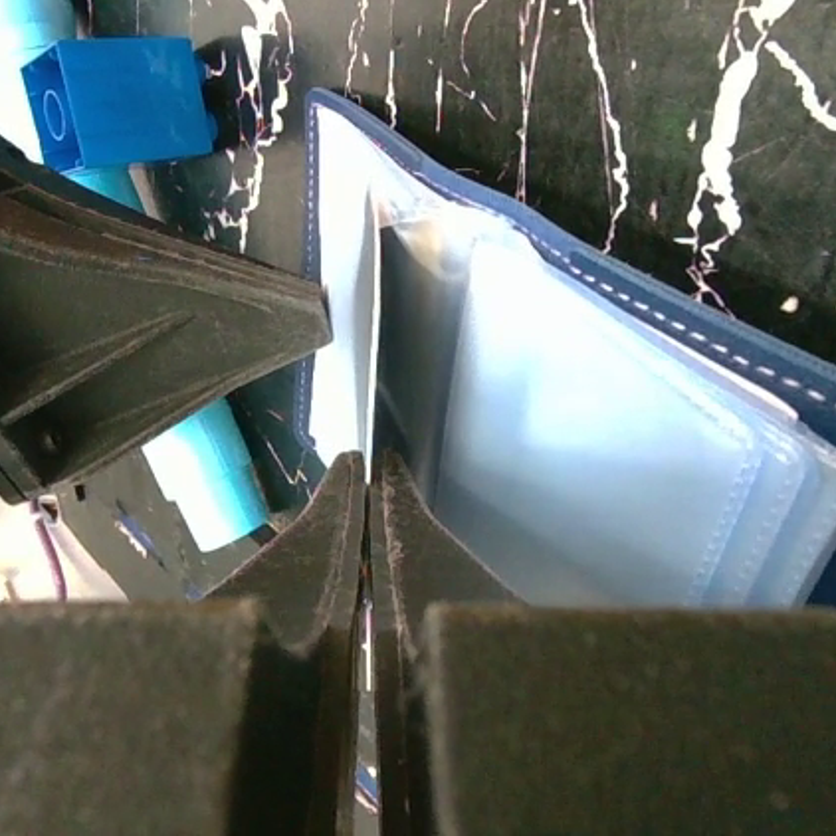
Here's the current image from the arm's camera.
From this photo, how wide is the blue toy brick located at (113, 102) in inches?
1.3 in.
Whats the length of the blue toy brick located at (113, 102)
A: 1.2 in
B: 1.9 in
B
